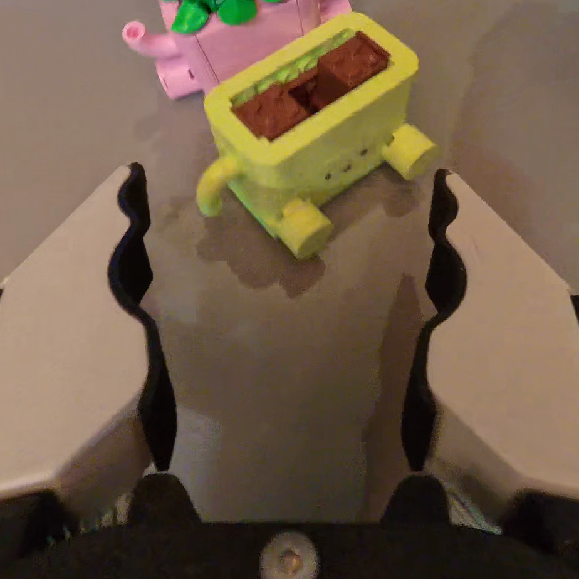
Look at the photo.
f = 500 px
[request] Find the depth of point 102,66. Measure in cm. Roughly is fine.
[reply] 19 cm
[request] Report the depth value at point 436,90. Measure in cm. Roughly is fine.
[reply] 20 cm
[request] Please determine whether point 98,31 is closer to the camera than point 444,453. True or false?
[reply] False
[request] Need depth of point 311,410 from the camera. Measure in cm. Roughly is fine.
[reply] 17 cm
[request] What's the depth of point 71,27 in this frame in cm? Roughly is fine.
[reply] 19 cm
